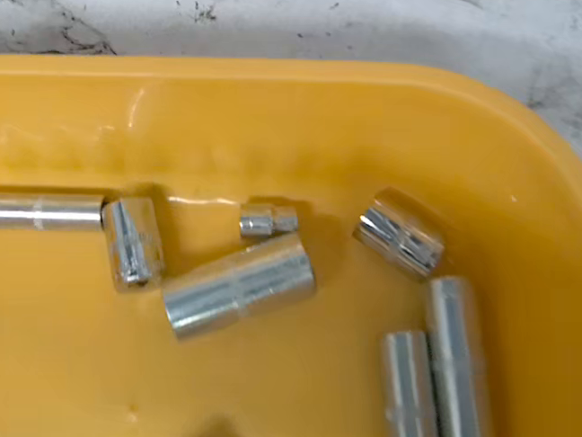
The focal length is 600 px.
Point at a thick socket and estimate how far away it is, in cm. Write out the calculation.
Position in the image: (259, 278)
Endpoints: (166, 315), (309, 259)
Size in pixels = sqrt((309 - 166)**2 + (315 - 259)**2) = 154 px
Actual size ~ 4.6 cm
Depth = focal length * actual size / size in pixels = 600 * 4.6 / 154 = 17.9 cm
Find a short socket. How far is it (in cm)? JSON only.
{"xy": [133, 233], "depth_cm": 19.2}
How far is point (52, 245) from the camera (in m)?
0.206
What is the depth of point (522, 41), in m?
0.219
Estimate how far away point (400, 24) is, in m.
0.224
